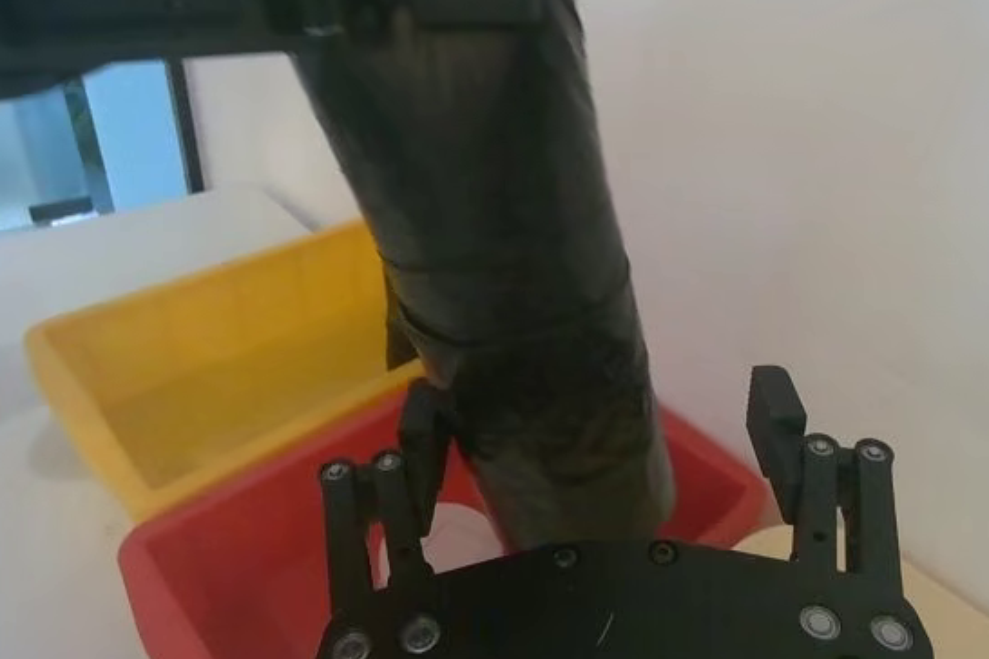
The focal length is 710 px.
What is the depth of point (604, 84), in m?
0.368
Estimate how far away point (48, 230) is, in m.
0.634
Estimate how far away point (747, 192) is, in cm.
32.4
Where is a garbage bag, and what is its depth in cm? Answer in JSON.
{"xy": [460, 129], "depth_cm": 11.4}
